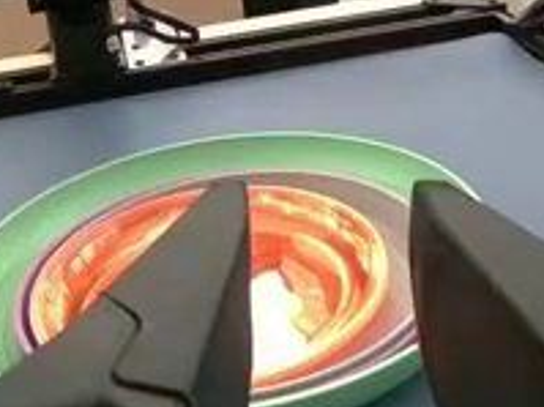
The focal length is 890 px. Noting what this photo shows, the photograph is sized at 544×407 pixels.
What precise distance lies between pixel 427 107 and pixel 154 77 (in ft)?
0.807

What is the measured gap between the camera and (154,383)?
0.063 metres

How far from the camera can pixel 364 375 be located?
332mm

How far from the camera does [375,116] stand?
0.658 metres

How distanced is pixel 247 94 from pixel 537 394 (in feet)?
2.203

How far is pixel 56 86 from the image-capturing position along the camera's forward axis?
0.756 metres

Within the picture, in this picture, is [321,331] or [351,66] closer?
[321,331]

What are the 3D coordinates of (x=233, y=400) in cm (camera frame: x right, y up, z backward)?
(-0.4, -1.8, -8.8)

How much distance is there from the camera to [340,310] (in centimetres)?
39.8

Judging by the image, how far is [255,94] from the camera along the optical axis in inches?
28.80

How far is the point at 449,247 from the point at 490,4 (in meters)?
0.782

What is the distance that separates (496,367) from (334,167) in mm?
439

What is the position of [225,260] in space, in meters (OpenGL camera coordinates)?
(-0.004, -0.005, -0.084)

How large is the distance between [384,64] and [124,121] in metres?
0.227

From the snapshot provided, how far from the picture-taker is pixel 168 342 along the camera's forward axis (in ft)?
0.226

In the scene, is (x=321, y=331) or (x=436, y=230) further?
(x=321, y=331)

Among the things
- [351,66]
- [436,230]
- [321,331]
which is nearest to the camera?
[436,230]

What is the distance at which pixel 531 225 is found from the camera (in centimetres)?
48.9

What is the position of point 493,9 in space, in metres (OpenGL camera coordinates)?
(0.205, 0.181, -0.818)

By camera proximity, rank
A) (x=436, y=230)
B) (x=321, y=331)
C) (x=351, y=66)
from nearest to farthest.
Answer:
(x=436, y=230)
(x=321, y=331)
(x=351, y=66)

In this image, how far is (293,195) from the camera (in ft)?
1.562

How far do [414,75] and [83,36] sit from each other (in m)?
0.281
